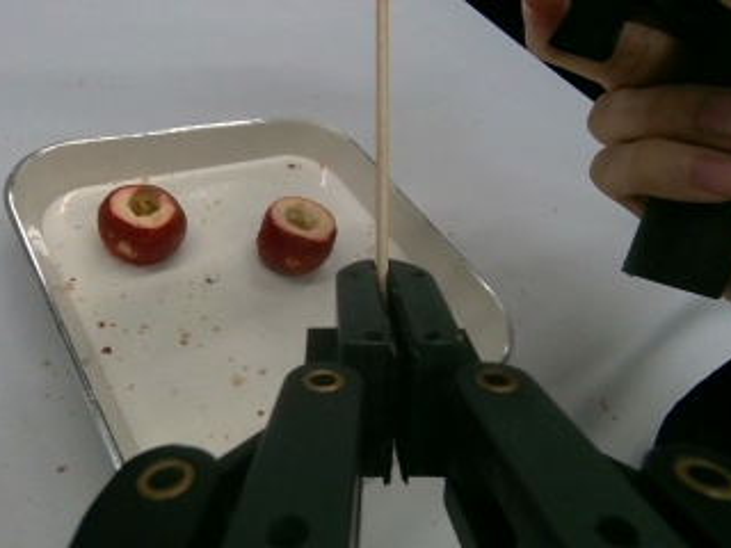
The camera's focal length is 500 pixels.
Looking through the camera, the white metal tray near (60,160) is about 6.8 in away.
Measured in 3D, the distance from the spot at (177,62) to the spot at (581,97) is 14.2 in.
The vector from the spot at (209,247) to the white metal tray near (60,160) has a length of 2.4 in.
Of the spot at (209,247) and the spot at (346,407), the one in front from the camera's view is the spot at (346,407).
